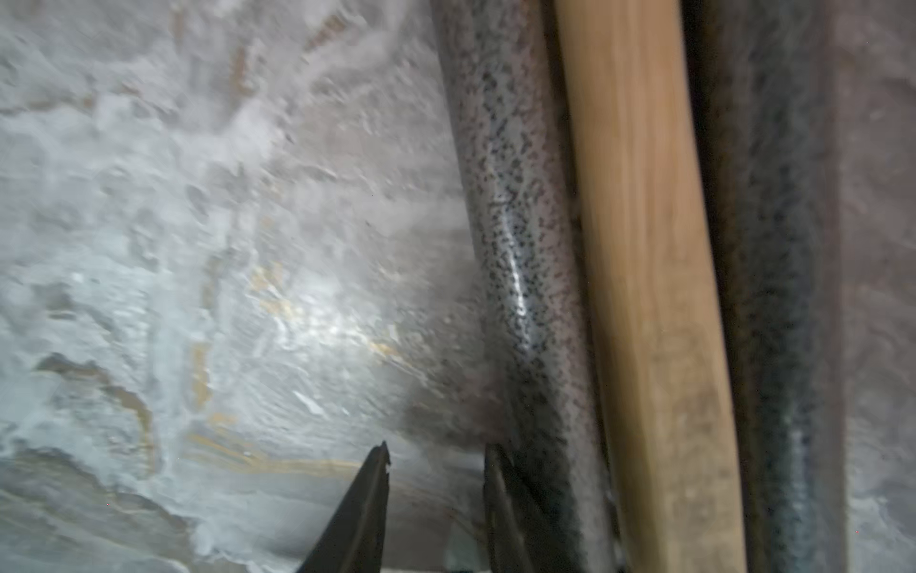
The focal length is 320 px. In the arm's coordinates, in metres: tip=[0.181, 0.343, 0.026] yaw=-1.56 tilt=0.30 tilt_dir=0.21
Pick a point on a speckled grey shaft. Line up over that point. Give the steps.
Speckled grey shaft: at (787, 470)
Spot straight below the gripper: (444, 435)
Error right in the image ≈ 0.073 m
Error up in the image ≈ 0.020 m (as if seen from straight overhead; perspective puts the point's pixel below the landing spot)
Image right, in the arm's axes = (cos(yaw), sin(yaw)) = (cos(-1.56), sin(-1.56)) = (0.011, -1.000)
Image up, in the arm's axes = (-sin(yaw), cos(yaw)) = (1.000, 0.011)
Move = error right × image right + error up × image up = 0.073 × (0.011, -1.000) + 0.020 × (1.000, 0.011) = (0.021, -0.073) m
New position = tip + move = (0.181, 0.343) + (0.021, -0.073) = (0.202, 0.270) m
Length of the move = √(0.021² + (-0.073)²) = 0.076 m
Lined up to begin with (within 0.02 m)? 0.076 ≥ 0.02, so no
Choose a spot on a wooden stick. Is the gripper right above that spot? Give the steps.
Wooden stick: at (650, 216)
Spot straight below the gripper: (444, 435)
Error right in the image ≈ 0.041 m
Error up in the image ≈ 0.068 m
Image right, in the arm's axes = (cos(yaw), sin(yaw)) = (cos(-1.56), sin(-1.56)) = (0.011, -1.000)
Image up, in the arm's axes = (-sin(yaw), cos(yaw)) = (1.000, 0.011)
Move = error right × image right + error up × image up = 0.041 × (0.011, -1.000) + 0.068 × (1.000, 0.011) = (0.068, -0.040) m
New position = tip + move = (0.181, 0.343) + (0.068, -0.040) = (0.249, 0.303) m
Length of the move = √(0.068² + (-0.040)²) = 0.079 m
Lined up (within 0.02 m)? 0.079 ≥ 0.02, so no
